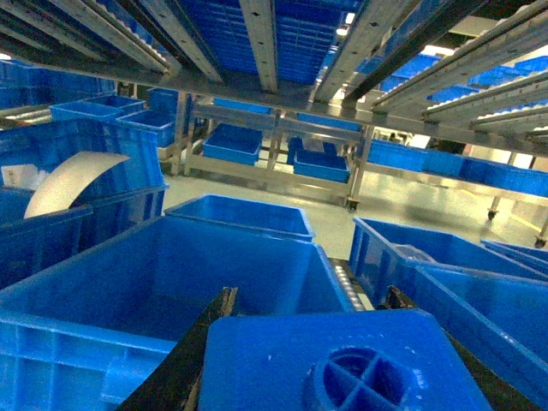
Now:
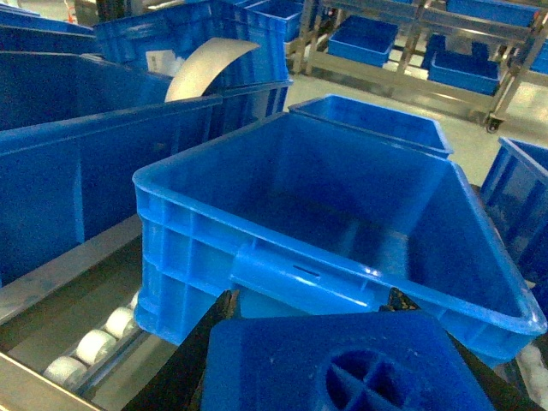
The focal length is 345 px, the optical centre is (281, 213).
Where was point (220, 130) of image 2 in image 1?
[93, 240]
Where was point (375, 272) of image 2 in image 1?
hidden
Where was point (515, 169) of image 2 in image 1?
[368, 242]
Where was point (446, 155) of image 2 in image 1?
[310, 238]
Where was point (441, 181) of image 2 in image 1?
[309, 262]
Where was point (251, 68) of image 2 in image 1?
[124, 176]
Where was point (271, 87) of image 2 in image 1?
[146, 192]
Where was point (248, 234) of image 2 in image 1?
[119, 345]
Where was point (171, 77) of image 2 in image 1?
[32, 191]
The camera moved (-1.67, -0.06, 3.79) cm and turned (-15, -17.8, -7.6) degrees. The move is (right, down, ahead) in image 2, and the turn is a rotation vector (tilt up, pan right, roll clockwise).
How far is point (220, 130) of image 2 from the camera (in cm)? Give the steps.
Same point in image 1: (93, 240)
Lens distortion: small
With the camera's turn undone = (93, 240) rotated by (15, 17.8, 7.6) degrees = (217, 134)
Disparity in y = 134 − 130 = 4 px, too small to triangulate
Depth ≈ 71.5 cm
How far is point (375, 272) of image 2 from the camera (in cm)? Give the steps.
Same point in image 1: hidden, so can't triangulate
Depth ≈ 23.0 cm
